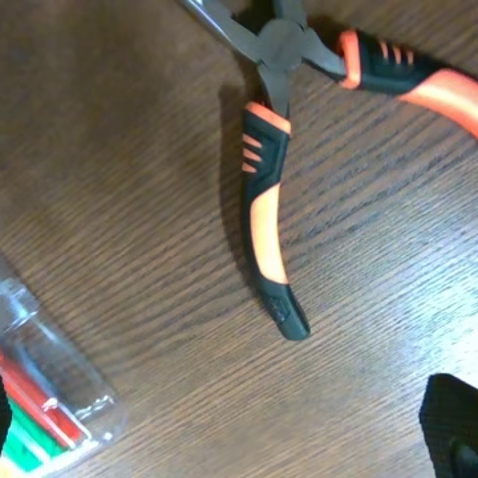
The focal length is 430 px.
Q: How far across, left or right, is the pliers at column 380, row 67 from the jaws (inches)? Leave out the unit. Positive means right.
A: +2.1
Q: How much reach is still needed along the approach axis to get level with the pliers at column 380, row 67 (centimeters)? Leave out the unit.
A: 7.7
